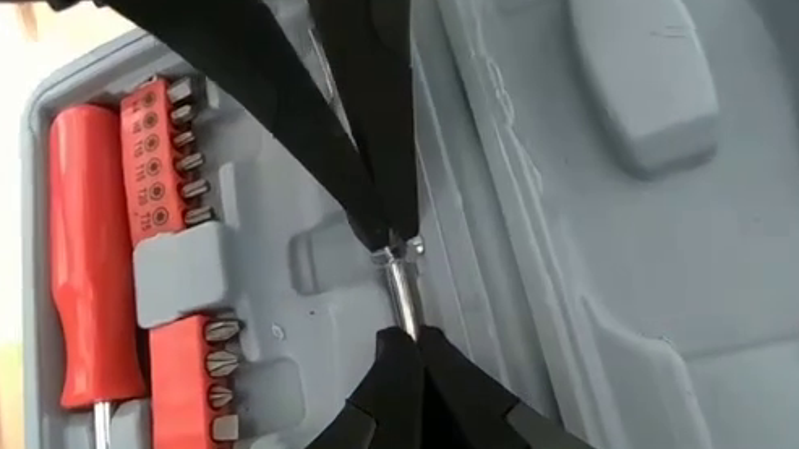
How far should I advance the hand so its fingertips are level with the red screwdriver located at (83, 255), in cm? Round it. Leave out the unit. 4
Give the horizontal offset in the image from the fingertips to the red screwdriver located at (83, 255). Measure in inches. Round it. left: 3
